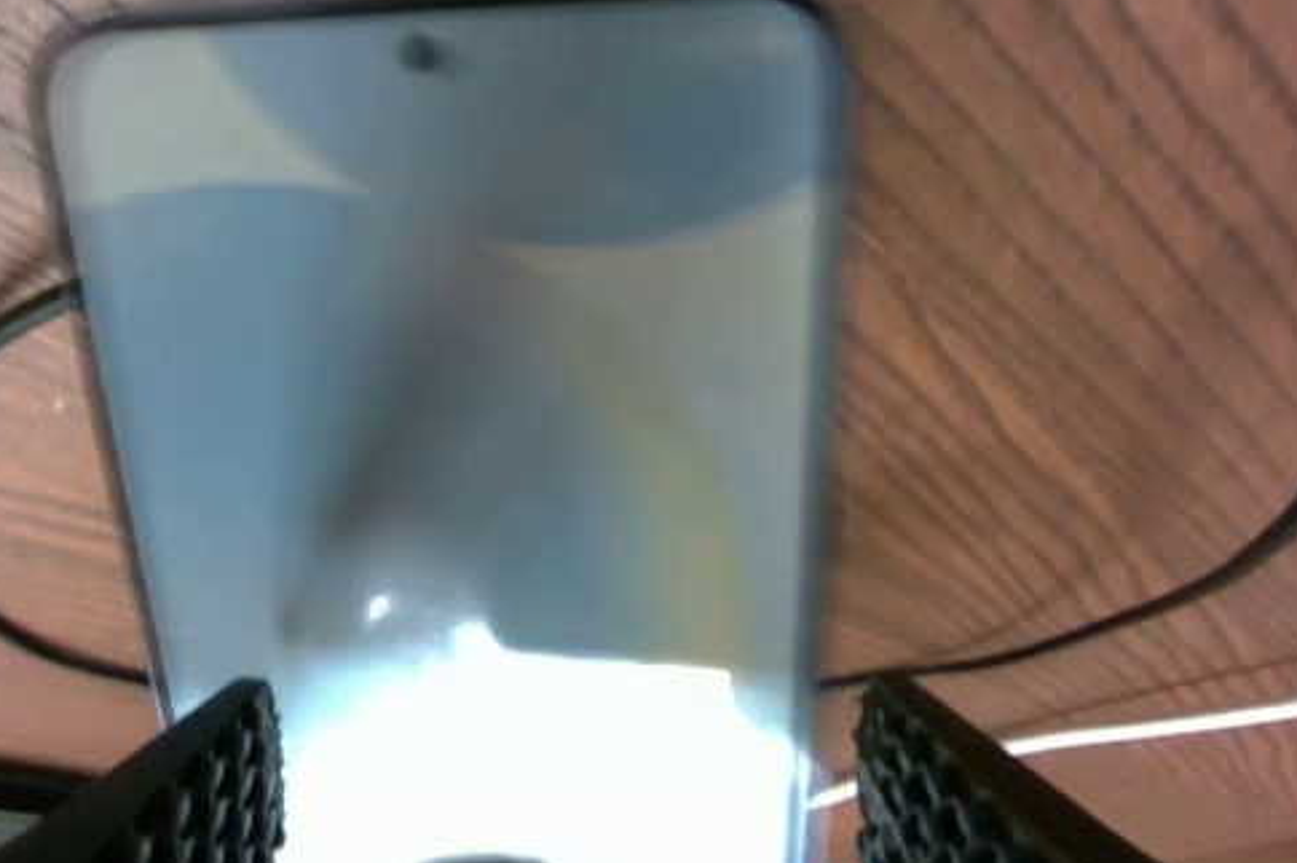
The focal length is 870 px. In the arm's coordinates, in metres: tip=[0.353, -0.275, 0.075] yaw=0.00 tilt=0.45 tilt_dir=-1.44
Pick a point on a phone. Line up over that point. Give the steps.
Phone: at (454, 215)
Going straight down, the gripper lands at: (510, 236)
Error right in the picture ≈ -0.008 m
Error up in the picture ≈ 0.016 m
Picture right, in the arm's axes = (cos(yaw), sin(yaw)) = (cos(0.00), sin(0.00)) = (1.000, 0.000)
Picture up, in the arm's axes = (-sin(yaw), cos(yaw)) = (0.000, 1.000)
Move = error right × picture right + error up × picture up = -0.008 × (1.000, 0.000) + 0.016 × (0.000, 1.000) = (-0.008, 0.016) m
Target = tip + move = (0.353, -0.275) + (-0.008, 0.016) = (0.345, -0.259) m
Distance to move = √((-0.008)² + 0.016²) = 0.018 m
Already lined up (within 0.02 m)? 0.018 < 0.02, so yes
